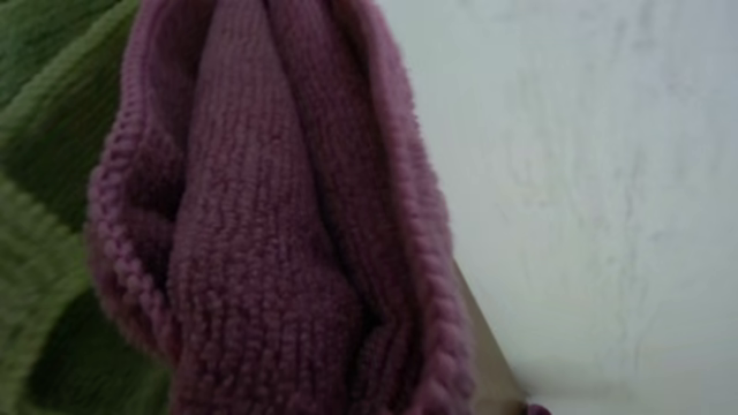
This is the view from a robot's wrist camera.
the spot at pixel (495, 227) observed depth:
35.2 centimetres
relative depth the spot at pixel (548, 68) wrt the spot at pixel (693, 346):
-17.6 centimetres
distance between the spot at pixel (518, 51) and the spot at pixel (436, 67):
5.2 centimetres
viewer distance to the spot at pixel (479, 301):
46.0 centimetres
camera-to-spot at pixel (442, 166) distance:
31.5 centimetres
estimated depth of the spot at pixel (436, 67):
24.7 centimetres
